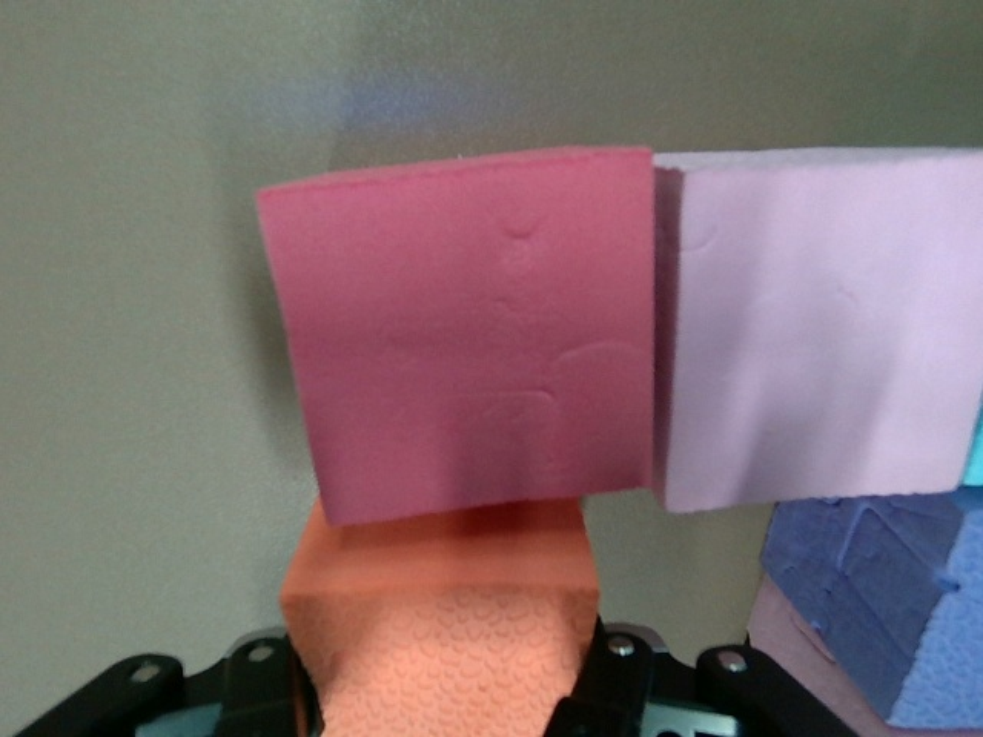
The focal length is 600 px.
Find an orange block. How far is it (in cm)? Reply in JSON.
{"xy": [435, 625], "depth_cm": 11.2}
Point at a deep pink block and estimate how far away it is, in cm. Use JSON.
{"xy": [466, 298], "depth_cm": 9.4}
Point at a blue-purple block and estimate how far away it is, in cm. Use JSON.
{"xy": [882, 571], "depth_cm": 13.8}
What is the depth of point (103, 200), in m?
0.141
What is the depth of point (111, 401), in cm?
15.8
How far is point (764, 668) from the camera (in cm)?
10.3
